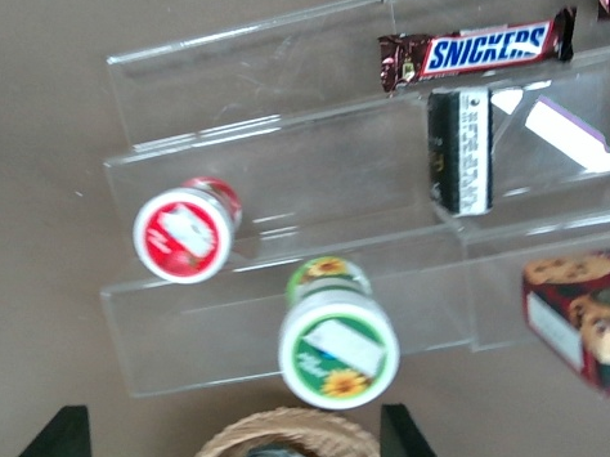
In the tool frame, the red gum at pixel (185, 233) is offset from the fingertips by 0.038 meters to the left, 0.039 meters up and 0.137 meters forward.
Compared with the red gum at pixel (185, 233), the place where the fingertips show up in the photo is lower.
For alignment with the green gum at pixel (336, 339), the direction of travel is right.
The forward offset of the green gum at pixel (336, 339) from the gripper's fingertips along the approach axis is 0.076 meters.
